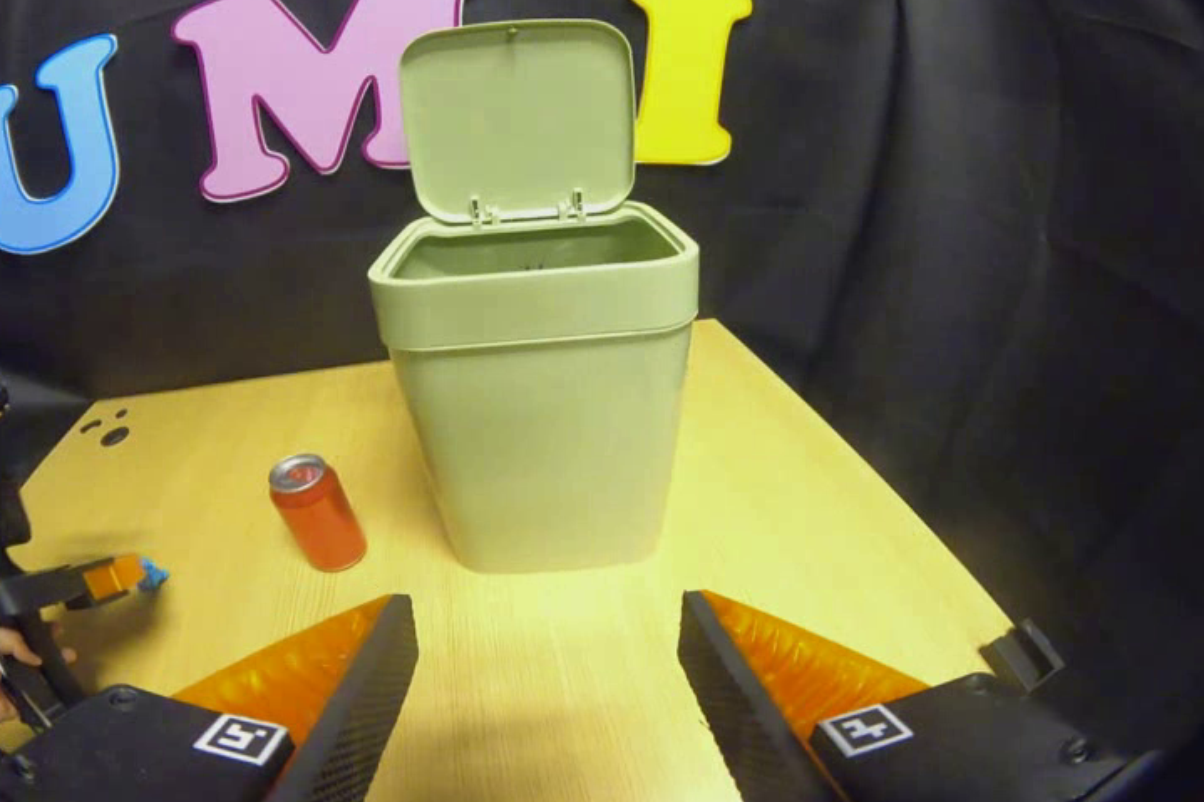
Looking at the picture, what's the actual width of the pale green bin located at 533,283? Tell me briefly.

About 0.184 m, judging by the image.

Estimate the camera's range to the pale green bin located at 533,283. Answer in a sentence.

The camera is 0.277 m from the pale green bin located at 533,283.

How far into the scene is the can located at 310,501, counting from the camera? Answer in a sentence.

Its depth is about 0.386 m.

